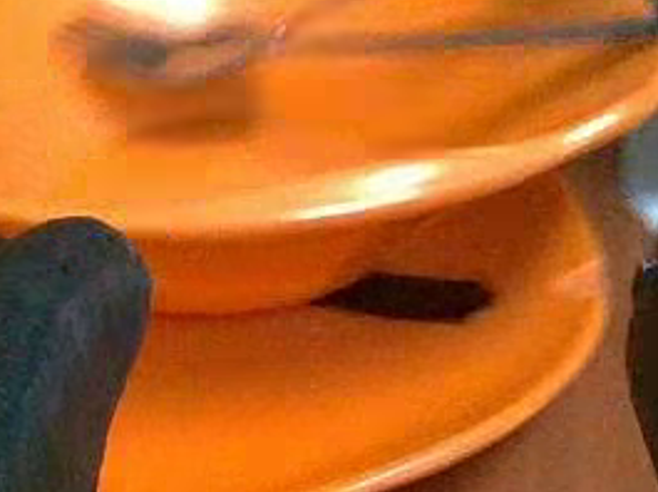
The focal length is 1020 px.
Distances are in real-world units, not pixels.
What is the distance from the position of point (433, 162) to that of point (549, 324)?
0.054 m

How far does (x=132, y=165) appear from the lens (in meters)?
0.258

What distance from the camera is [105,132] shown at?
0.867 feet

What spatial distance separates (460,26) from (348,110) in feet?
0.119

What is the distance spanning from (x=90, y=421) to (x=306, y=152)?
0.181 meters

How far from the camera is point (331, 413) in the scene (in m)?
0.185

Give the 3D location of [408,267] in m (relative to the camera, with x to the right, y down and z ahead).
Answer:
(0.017, 0.005, 0.221)

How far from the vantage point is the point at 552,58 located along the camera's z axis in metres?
0.224

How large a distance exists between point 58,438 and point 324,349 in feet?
0.422

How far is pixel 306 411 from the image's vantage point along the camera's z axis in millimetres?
187

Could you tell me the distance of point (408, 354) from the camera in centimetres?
19.7

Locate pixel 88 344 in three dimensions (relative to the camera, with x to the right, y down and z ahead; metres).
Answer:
(-0.020, 0.008, 0.082)

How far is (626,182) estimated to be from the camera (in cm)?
27.0

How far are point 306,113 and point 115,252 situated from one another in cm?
17.8

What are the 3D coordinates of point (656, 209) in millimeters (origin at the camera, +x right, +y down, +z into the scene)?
(84, -9, 261)

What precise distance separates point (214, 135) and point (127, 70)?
3.0cm

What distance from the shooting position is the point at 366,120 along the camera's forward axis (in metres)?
0.263

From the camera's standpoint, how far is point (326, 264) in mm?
193
